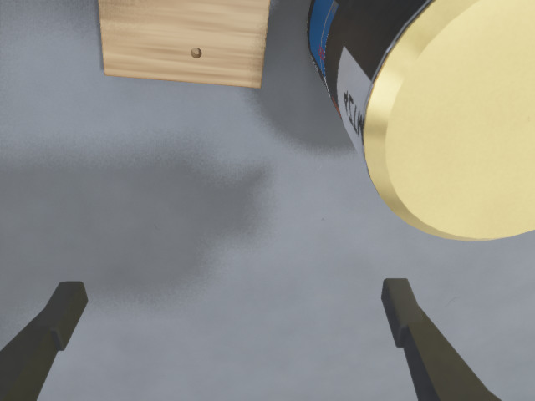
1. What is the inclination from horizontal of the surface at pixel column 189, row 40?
0 deg
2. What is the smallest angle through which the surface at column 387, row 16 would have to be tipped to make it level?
90 deg
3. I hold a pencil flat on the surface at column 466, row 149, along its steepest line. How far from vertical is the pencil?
90 deg
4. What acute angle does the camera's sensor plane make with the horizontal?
33 deg
